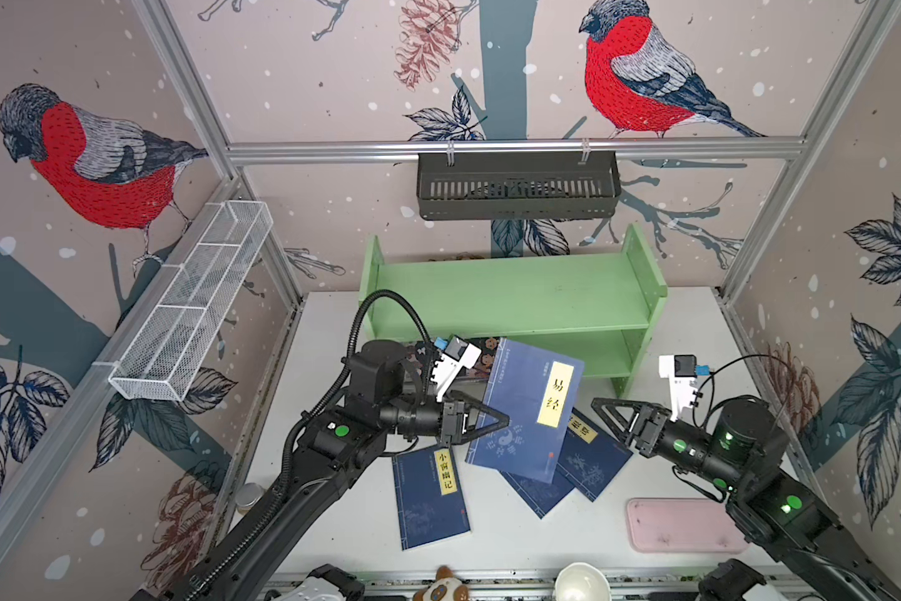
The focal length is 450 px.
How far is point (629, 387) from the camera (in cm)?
95.0
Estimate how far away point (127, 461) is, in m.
0.691
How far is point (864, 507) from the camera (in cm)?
81.7
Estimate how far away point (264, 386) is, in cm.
110.6
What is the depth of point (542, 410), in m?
0.656
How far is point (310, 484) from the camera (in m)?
0.486
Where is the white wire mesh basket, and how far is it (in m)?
(169, 348), 0.725 m
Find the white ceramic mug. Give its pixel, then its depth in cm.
(583, 592), 75.8 cm
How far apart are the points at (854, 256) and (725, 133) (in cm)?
34.6
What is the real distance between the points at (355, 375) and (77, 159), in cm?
51.4
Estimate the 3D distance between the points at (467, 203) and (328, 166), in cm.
31.4
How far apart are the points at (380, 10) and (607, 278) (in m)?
0.626
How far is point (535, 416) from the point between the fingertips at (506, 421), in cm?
4.2
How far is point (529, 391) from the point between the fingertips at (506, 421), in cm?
5.5
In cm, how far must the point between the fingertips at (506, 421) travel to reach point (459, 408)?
9.1
